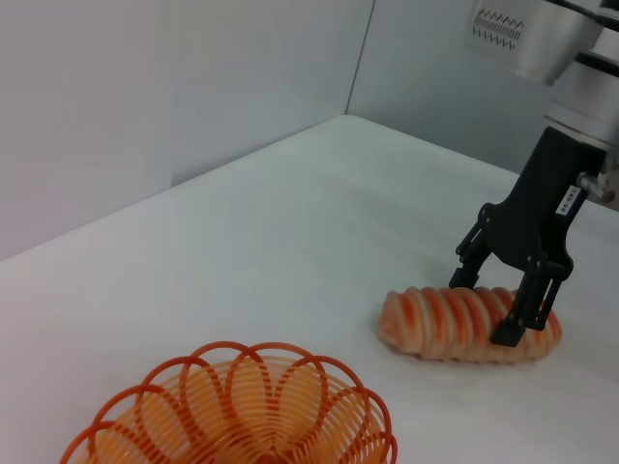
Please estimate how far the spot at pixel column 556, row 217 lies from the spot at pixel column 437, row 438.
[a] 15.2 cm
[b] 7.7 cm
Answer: a
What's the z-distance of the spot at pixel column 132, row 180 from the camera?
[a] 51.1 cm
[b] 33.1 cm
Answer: a
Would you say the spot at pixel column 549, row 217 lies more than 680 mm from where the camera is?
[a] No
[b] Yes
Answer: a
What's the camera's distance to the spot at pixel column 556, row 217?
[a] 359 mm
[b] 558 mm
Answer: a
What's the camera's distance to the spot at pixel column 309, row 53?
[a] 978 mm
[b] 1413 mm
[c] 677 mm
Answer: c
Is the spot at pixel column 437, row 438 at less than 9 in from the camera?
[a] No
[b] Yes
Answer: a
